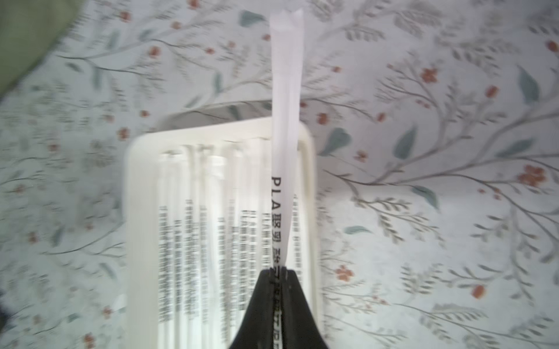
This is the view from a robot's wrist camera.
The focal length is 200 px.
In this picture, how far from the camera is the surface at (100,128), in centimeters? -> Approximately 27.2 cm.
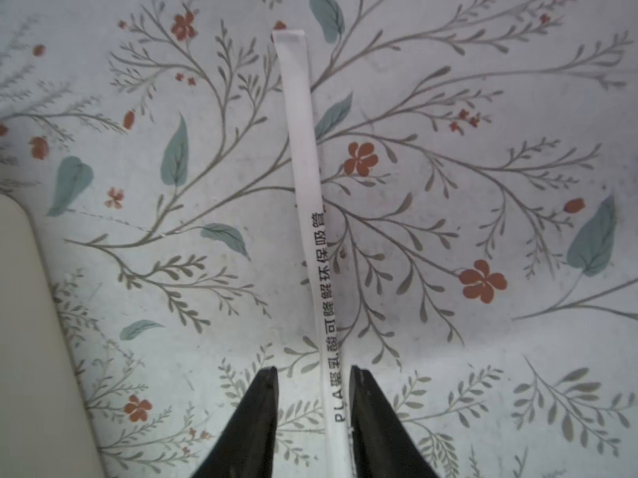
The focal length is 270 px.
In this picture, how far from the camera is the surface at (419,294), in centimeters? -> Approximately 12.5 cm.
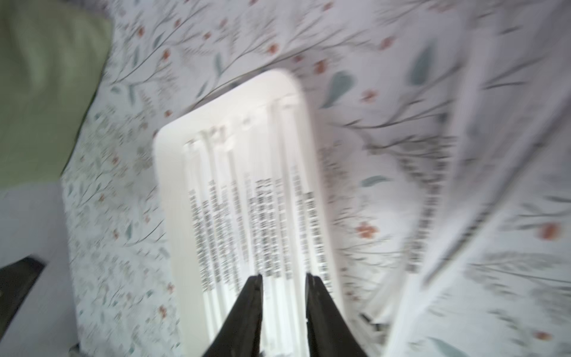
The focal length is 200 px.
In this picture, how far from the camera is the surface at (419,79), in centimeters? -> Approximately 14.5 cm.
